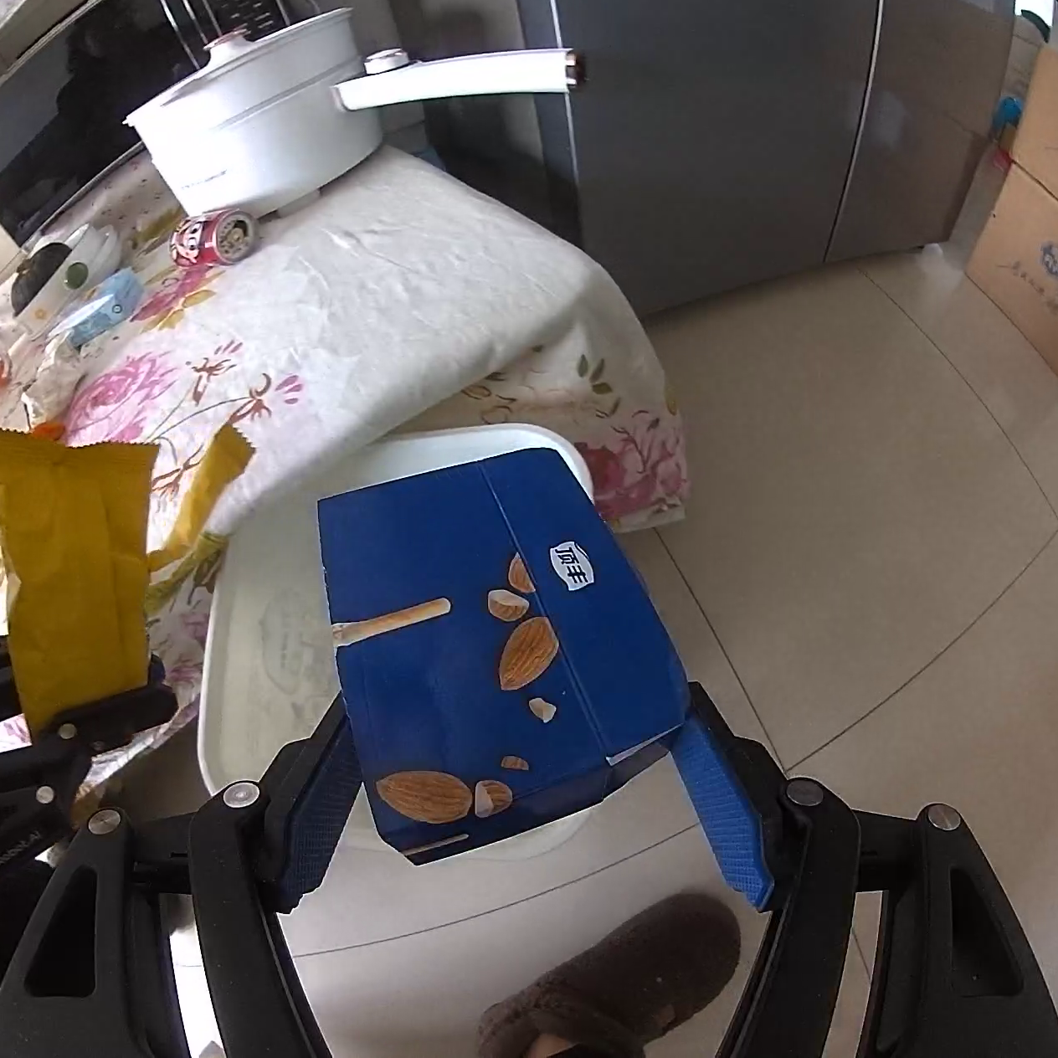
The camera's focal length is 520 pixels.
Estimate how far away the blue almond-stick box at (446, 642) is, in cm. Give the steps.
Actual size: about 7.0 cm
Opposite edges: (340, 682), (635, 572)
Apparent size = sqrt((635 - 340)^2 + (682 - 572)^2) = 315 px
Depth = focal length * actual size / apparent size = 520 * 7.0 / 315 = 11.6 cm
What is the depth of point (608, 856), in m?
0.419
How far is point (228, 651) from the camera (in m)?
0.265
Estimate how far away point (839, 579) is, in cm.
47.1
